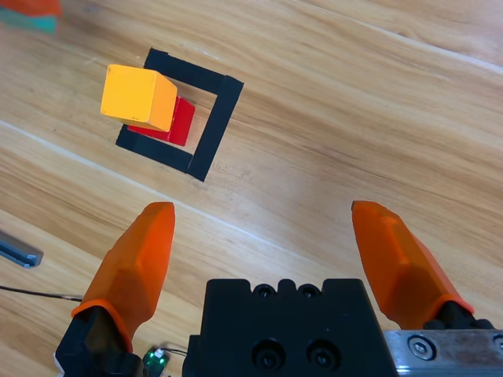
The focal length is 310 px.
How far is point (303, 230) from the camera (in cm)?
29.0
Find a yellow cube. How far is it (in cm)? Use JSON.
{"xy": [138, 94], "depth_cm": 22.4}
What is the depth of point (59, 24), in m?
0.318
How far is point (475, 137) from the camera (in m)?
0.264
